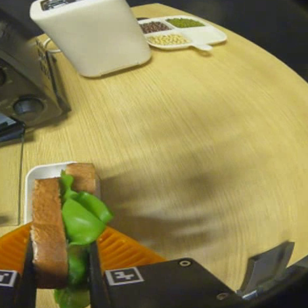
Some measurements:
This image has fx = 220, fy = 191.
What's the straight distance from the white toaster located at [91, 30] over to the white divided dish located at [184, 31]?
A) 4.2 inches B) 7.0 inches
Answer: B)
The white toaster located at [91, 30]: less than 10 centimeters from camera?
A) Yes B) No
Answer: B)
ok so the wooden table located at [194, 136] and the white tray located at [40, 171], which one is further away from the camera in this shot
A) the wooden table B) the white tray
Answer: A)
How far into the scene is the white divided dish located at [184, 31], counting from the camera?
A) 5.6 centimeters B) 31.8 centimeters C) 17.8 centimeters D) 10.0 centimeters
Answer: B)
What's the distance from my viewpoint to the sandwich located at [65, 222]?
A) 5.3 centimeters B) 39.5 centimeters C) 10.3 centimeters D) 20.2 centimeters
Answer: C)
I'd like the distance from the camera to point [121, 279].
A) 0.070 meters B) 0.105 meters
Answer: A)
